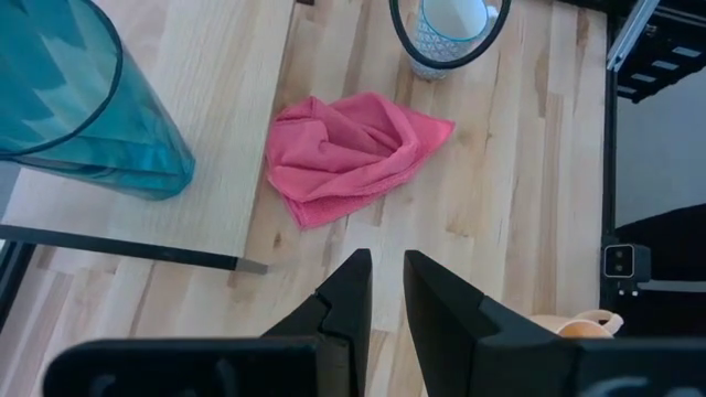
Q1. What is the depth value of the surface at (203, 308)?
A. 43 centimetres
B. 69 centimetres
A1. A

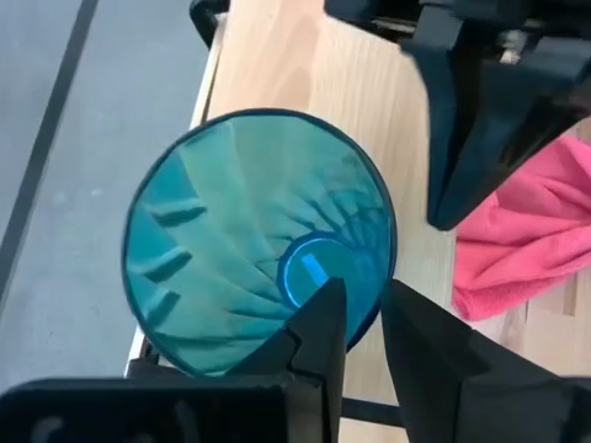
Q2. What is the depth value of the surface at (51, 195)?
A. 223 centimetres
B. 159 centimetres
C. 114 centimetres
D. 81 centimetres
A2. B

